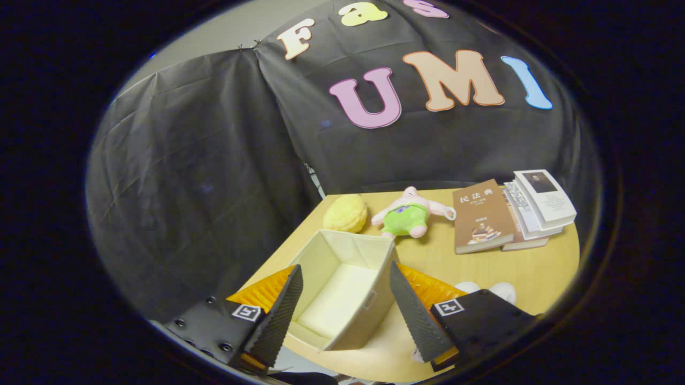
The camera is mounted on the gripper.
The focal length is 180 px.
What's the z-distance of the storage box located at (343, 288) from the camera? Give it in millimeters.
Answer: 402
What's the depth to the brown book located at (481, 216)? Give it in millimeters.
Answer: 371
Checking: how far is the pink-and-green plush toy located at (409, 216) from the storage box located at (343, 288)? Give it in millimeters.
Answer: 279
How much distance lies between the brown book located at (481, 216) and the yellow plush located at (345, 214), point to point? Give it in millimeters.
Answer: 426
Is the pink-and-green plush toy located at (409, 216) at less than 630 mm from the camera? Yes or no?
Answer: yes
